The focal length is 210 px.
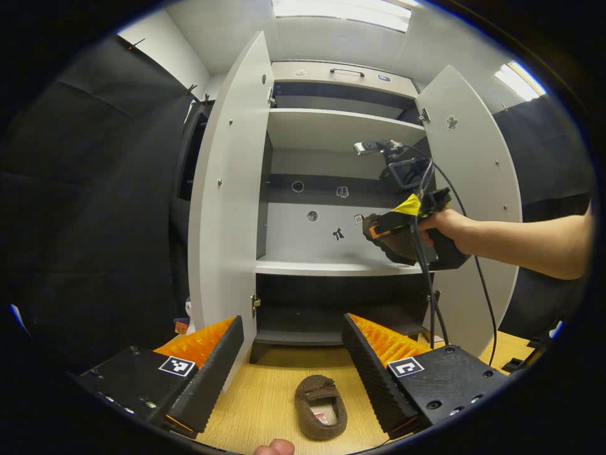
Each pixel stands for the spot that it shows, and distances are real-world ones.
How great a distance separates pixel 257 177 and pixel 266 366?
0.501m

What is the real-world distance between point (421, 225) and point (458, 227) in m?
0.064

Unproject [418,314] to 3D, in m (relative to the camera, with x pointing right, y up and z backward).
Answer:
(0.345, -0.290, -0.475)

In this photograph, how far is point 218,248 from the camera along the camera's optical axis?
20.6cm

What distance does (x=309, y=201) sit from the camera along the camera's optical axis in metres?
0.660

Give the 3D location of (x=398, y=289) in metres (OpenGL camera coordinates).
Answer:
(0.328, -0.238, -0.607)

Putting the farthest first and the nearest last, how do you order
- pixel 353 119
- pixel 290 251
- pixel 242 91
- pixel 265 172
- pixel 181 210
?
pixel 181 210 > pixel 290 251 > pixel 265 172 > pixel 353 119 > pixel 242 91

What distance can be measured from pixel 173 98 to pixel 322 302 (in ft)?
4.082

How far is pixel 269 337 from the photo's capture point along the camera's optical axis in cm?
38.9

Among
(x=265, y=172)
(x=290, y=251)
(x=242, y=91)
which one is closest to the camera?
(x=242, y=91)

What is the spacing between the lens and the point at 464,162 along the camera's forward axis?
291 millimetres

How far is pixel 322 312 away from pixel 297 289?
0.390ft

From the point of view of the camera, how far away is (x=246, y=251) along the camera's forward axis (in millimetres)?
331

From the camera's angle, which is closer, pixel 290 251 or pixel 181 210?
pixel 290 251

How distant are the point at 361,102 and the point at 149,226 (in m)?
0.944

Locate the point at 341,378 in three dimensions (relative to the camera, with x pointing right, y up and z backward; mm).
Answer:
(91, -398, -336)

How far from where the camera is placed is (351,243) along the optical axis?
66.6 cm

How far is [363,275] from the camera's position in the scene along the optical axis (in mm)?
377

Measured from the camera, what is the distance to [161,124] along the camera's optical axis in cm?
63.9

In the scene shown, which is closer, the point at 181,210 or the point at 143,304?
the point at 143,304

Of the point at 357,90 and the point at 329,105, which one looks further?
the point at 329,105

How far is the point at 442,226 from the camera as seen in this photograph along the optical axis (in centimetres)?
23.5

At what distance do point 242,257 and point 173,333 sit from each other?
831 mm
